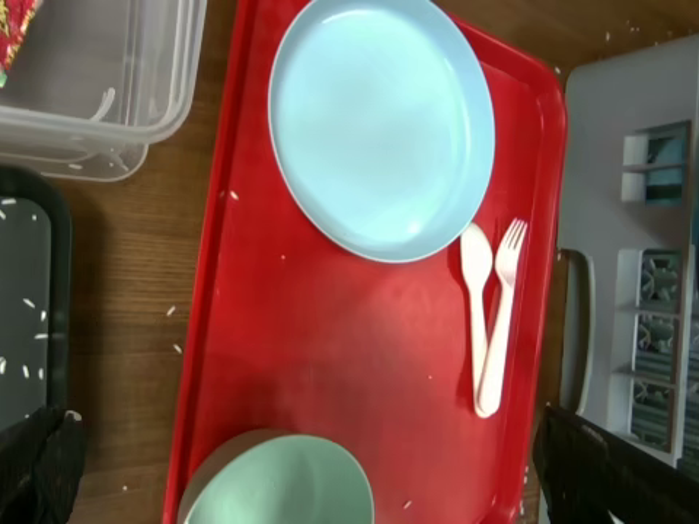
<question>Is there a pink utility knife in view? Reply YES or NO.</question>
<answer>NO.</answer>
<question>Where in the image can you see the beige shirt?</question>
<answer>There isn't a beige shirt in this view.</answer>
